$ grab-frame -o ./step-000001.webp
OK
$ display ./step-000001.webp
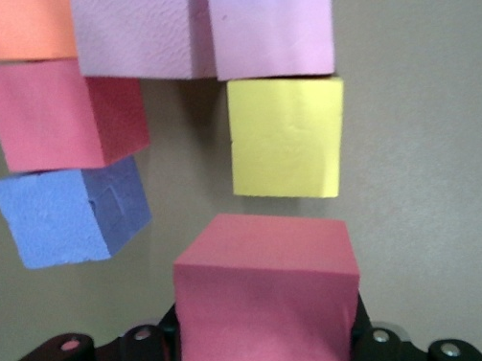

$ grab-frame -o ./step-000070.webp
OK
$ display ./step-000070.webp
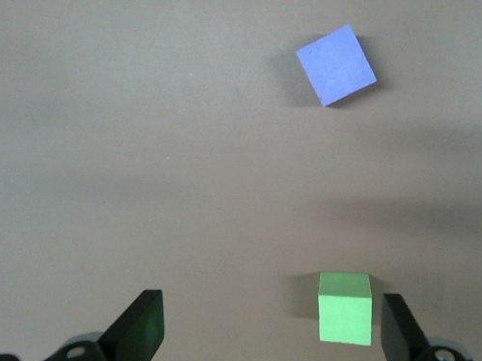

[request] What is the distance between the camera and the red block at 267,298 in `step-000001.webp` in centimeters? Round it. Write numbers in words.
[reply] twelve centimetres
